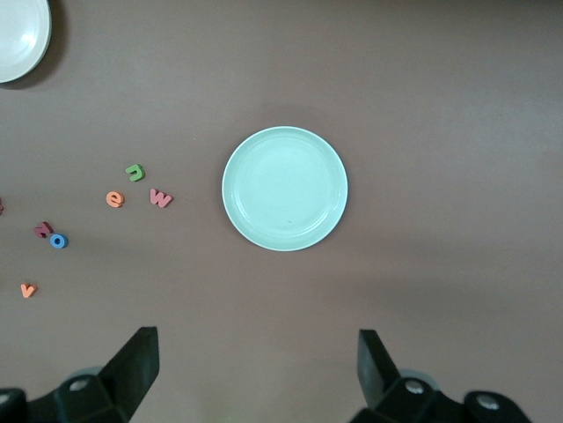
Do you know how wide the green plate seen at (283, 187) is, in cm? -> approximately 19.9 centimetres
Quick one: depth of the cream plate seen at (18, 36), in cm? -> approximately 52.5 centimetres
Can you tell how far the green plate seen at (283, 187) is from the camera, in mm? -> approximately 560 millimetres
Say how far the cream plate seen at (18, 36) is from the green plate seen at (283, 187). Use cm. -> approximately 47.4 centimetres
